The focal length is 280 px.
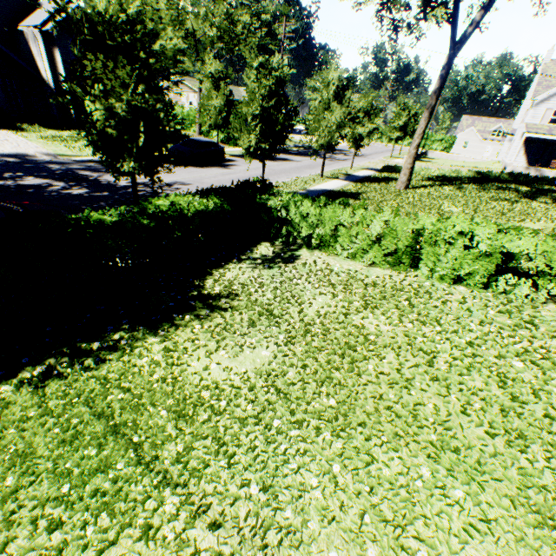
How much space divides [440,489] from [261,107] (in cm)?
1412

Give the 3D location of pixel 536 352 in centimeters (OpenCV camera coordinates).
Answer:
(446, 128, 480)

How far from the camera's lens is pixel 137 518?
276 centimetres

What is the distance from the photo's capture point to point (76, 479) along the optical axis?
3.00m

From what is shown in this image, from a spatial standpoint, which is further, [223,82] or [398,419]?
[223,82]

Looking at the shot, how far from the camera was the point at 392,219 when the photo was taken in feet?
24.3

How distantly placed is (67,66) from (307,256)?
2962 cm

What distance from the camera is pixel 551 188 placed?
19469 millimetres

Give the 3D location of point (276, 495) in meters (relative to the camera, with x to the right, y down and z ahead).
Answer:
(-0.01, 2.27, 2.90)

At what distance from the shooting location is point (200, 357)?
185 inches

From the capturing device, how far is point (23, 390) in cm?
412

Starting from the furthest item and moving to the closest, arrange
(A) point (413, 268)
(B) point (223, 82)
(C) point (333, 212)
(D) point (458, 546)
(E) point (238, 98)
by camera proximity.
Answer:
(E) point (238, 98) > (B) point (223, 82) > (C) point (333, 212) > (A) point (413, 268) > (D) point (458, 546)

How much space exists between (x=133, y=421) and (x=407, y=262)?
7.10 metres

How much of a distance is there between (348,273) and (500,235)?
3.49 meters

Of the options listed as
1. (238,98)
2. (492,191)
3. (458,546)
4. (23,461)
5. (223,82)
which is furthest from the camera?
(238,98)

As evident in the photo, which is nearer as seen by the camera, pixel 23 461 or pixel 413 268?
pixel 23 461

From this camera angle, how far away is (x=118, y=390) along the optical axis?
4047 millimetres

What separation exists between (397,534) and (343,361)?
2.34 meters

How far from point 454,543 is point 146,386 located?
3999mm

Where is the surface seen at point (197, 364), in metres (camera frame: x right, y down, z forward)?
(-1.32, 1.42, 4.58)

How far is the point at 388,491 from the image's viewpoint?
2932 mm

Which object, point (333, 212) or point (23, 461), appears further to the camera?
point (333, 212)

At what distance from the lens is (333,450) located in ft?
11.0
